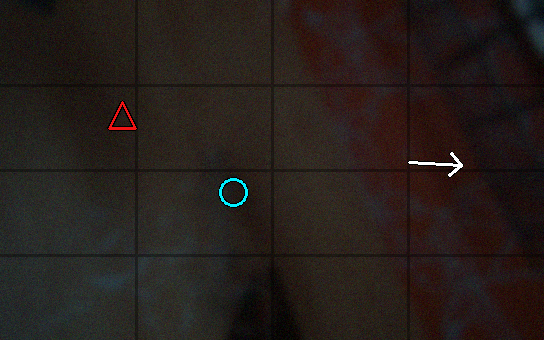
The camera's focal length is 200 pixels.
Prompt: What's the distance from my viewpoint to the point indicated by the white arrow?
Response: 45.9 cm

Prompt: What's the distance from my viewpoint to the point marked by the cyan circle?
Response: 36.2 cm

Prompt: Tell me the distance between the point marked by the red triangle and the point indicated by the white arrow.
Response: 68.2 cm

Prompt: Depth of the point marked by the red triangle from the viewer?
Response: 29.1 cm

